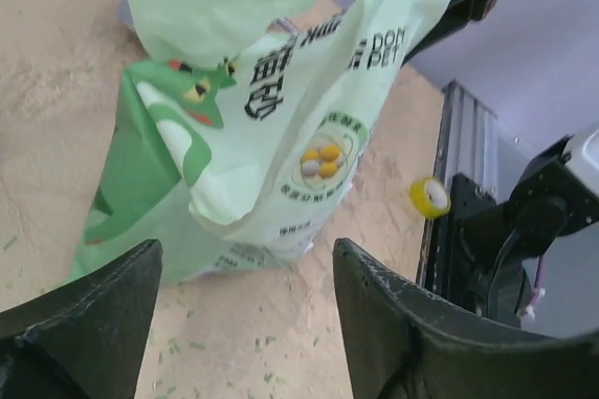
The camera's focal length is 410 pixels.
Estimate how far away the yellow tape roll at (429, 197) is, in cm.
45.0
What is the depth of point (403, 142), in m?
0.51
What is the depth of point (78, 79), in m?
0.33
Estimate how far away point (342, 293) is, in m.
0.13
